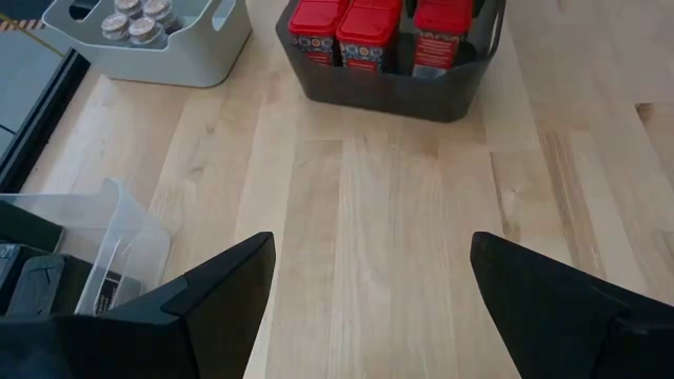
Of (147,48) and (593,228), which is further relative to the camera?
(147,48)

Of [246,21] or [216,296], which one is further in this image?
[246,21]

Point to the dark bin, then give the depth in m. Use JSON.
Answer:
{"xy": [390, 78], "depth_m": 0.309}

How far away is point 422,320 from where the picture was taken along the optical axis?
25.7cm

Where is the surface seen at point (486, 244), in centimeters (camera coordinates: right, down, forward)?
(4.2, 1.5, 9.7)

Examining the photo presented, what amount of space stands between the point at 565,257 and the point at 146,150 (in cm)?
41.4

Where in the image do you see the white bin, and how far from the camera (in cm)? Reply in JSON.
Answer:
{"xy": [158, 53], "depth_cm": 36.1}

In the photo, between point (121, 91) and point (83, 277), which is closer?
point (83, 277)

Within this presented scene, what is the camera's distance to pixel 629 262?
0.851 feet

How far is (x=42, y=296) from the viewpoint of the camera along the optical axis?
0.688 feet

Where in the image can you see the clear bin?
[95,242]

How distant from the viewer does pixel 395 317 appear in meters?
0.261

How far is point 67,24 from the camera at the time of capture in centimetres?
38.5

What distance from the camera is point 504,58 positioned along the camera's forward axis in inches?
14.68

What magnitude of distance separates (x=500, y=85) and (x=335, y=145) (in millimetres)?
185

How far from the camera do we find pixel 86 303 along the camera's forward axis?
21.8 centimetres

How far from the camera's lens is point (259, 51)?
0.425 m

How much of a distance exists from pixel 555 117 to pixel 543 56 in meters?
0.085

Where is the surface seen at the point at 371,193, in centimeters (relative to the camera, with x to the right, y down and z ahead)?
(2.9, 0.0, 31.3)

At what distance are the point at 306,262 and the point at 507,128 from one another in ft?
0.751
